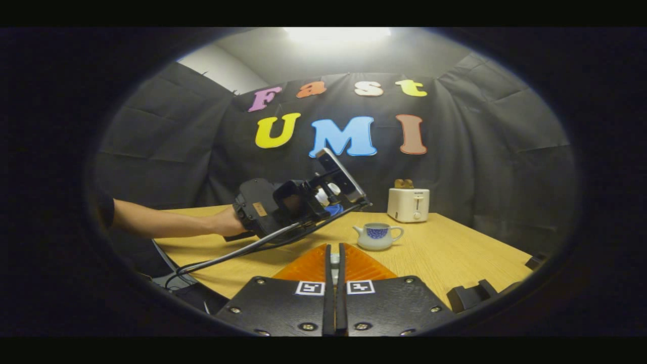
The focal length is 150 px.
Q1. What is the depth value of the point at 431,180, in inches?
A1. 28

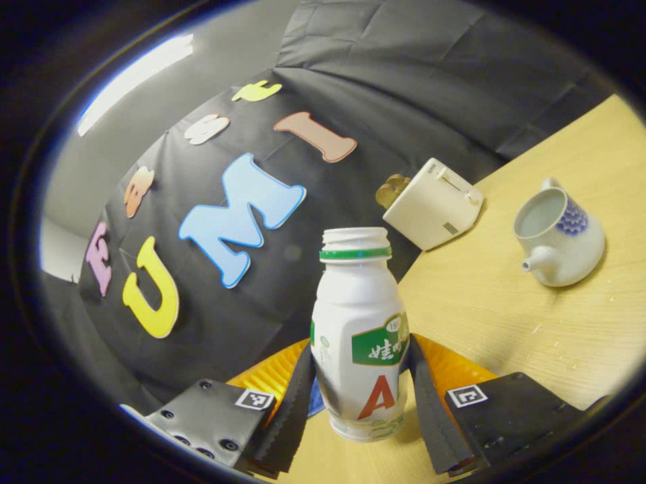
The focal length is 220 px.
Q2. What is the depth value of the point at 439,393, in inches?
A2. 2

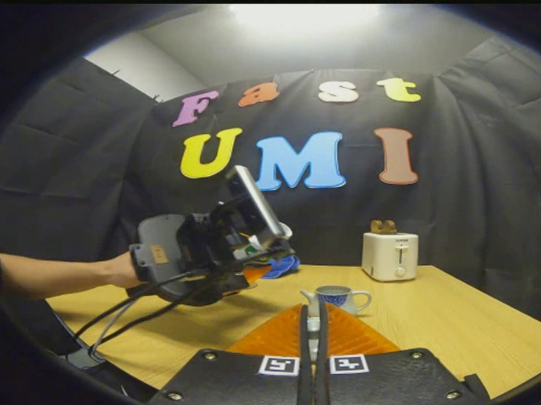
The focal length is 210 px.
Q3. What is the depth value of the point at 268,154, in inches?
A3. 35

